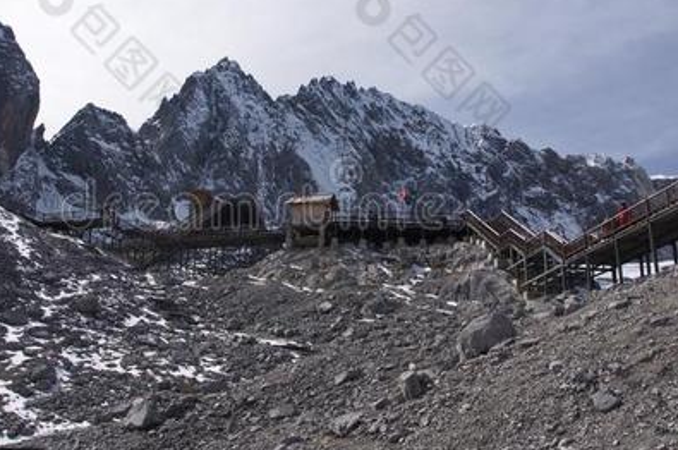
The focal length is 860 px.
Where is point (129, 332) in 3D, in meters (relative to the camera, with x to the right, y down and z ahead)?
(-7.34, 3.77, 29.70)

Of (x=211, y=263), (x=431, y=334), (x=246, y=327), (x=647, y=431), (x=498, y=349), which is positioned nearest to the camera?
(x=647, y=431)

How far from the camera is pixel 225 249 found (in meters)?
49.6

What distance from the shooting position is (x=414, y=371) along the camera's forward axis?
61.3 ft

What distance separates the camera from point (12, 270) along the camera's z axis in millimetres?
33538

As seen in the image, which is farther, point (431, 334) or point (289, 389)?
point (431, 334)

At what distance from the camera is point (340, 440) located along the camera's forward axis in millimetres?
16269

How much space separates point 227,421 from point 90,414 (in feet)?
14.1

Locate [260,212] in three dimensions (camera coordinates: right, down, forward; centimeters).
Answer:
(-544, -88, 5866)

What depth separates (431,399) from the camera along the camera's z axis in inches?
669

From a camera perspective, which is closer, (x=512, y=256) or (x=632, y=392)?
(x=632, y=392)

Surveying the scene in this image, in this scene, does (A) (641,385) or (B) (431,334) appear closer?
(A) (641,385)

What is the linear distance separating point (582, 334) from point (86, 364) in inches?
584

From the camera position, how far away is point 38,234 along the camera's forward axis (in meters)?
39.4

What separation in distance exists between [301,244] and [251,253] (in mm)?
3367

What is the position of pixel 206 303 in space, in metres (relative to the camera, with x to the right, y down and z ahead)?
(-5.56, 3.29, 35.81)

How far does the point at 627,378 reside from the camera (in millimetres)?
14768

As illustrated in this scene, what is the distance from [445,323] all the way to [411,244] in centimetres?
2076

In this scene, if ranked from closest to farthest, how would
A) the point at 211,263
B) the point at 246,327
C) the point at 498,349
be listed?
1. the point at 498,349
2. the point at 246,327
3. the point at 211,263

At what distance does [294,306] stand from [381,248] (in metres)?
14.6

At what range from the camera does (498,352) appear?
1880 cm

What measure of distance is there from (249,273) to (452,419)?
27.2 meters

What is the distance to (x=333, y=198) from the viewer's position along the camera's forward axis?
52034 mm
